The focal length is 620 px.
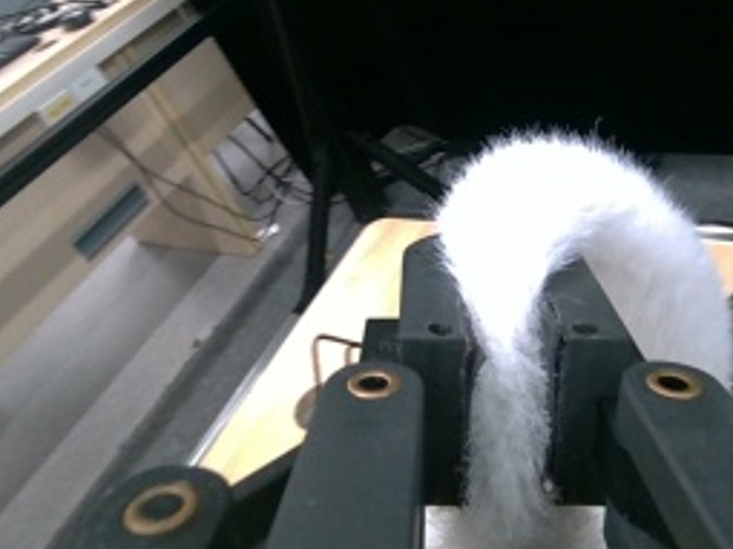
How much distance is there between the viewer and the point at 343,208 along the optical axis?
6.363ft

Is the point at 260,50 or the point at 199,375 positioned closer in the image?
the point at 260,50

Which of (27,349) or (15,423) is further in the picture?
(27,349)

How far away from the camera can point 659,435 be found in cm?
6.0

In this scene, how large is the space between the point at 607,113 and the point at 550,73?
6.52 inches

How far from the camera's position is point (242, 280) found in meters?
1.797

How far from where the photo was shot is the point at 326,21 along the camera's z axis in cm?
147.5

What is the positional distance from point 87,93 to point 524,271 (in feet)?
4.951

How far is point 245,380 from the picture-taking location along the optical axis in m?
1.521

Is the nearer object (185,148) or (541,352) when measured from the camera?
(541,352)

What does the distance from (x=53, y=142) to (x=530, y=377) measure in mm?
1135

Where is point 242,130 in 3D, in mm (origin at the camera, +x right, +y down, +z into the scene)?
(-436, -515, 2248)

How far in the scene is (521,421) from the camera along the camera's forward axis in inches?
3.33

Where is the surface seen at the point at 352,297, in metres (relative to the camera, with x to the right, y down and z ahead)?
(-0.014, 0.024, 0.666)

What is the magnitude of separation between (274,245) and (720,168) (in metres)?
1.221

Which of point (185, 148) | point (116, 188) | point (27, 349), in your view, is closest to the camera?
point (116, 188)

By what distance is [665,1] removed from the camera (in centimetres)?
114.2

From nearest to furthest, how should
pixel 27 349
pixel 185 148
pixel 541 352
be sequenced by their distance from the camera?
pixel 541 352 < pixel 185 148 < pixel 27 349

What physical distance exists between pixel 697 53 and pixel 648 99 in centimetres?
15.0

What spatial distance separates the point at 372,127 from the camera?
1764 mm

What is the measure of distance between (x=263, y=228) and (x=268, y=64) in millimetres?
619

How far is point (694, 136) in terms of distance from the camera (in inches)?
52.35

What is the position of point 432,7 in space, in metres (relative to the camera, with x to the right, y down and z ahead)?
(0.156, -0.627, 1.426)
